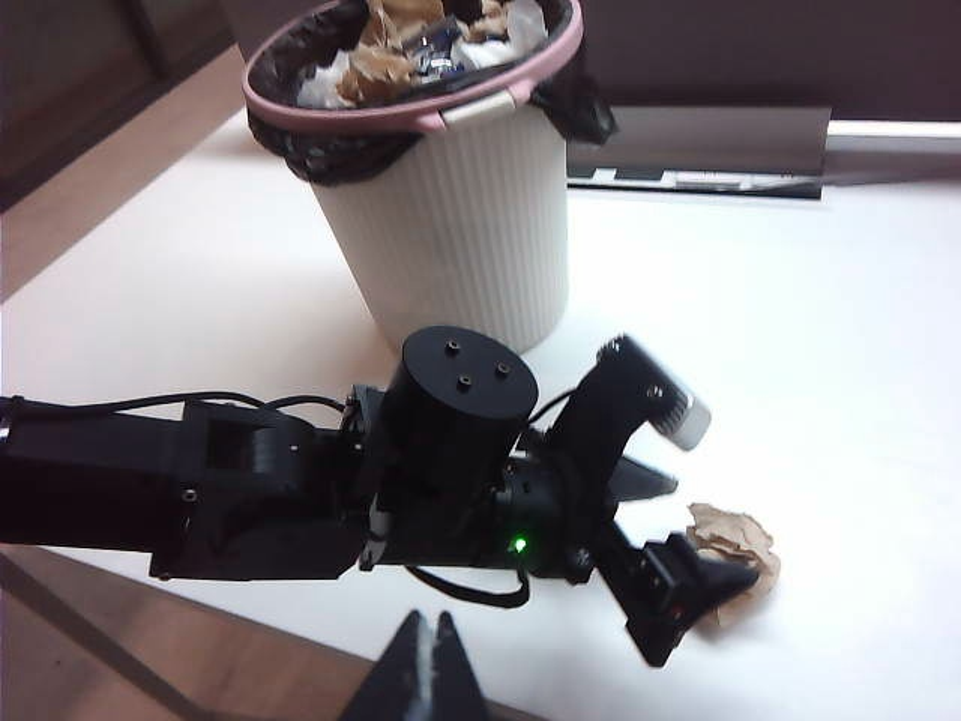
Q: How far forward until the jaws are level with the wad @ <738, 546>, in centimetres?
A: 24 cm
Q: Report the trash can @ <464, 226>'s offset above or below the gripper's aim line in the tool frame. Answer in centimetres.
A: down: 9 cm
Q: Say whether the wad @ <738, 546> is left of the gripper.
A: no
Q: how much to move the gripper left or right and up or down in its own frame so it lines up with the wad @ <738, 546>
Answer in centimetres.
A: right: 16 cm / down: 24 cm
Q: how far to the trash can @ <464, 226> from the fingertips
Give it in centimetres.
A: 42 cm
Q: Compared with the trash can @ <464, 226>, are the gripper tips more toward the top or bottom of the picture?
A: bottom
